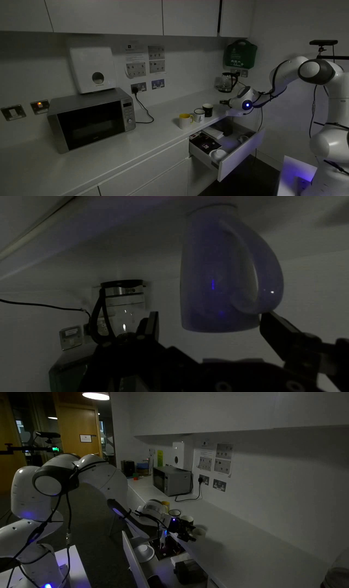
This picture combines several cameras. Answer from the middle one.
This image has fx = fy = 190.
Q: Need the camera-distance difference: the point at (x=219, y=337) minus the point at (x=326, y=250).
A: 28.6 centimetres
Q: How far apart, point to point, are the point at (x=58, y=262) and the point at (x=18, y=369)?
A: 57.4 centimetres
Q: The point at (x=336, y=242) and the point at (x=58, y=262): which one is nearer to the camera?
A: The point at (x=58, y=262)
Q: the point at (x=18, y=369) further from lens than the point at (x=81, y=354)
(Y/N)
A: N
Q: What distance is the point at (x=167, y=257) from the camera at?
A: 34.9 centimetres
Q: Taking depth into account, what's the distance between the point at (x=81, y=354) and the point at (x=219, y=337)?
A: 59.1 centimetres
Q: Now find how far the point at (x=326, y=250) is from the point at (x=336, y=242).
A: 9.8 centimetres
